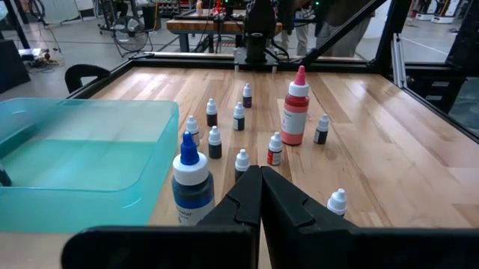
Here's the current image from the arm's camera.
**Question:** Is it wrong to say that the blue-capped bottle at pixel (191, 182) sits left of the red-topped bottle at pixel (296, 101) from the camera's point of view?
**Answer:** no

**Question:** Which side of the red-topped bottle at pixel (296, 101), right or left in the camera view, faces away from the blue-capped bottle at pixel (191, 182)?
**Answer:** right

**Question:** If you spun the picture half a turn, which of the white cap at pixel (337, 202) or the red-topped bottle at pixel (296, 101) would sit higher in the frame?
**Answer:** the white cap

